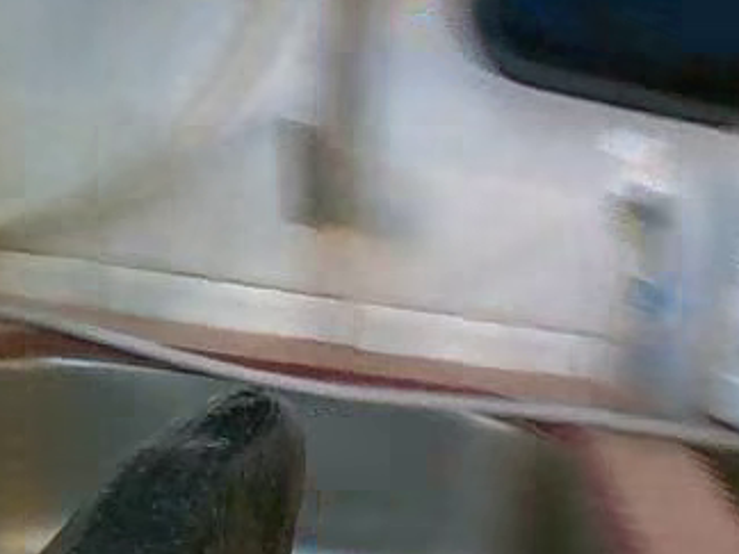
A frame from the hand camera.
* **the spot at pixel (489, 158) camera range:** 68.4cm
* **the spot at pixel (336, 245) depth (from camera):** 70.3cm
* **sensor-to-spot at pixel (142, 14) distance:** 68.5cm
* **distance the spot at pixel (489, 158) to the spot at pixel (518, 507):** 25.5cm
* **the spot at pixel (491, 49) range from camera:** 64.9cm
* **real distance the spot at pixel (491, 49) to the spot at pixel (142, 14):** 24.6cm
* **depth reading for the spot at pixel (518, 507):** 59.5cm
